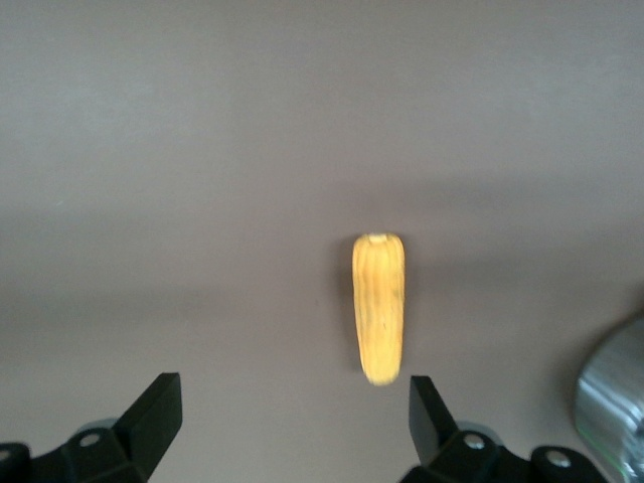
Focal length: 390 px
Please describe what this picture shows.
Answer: The picture shows a yellow ear of corn lying on a plain grey surface, with two black gripper fingers at the bottom and part of a shiny metal object at the right edge.
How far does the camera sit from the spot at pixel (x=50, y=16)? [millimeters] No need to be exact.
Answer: ~335 mm
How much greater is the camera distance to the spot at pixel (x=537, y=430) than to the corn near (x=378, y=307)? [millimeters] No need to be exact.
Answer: ~94 mm
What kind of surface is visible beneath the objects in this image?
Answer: A plain grey surface
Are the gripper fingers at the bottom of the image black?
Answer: Yes, the gripper fingers are black.
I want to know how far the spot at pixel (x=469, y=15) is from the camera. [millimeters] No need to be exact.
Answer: ~344 mm
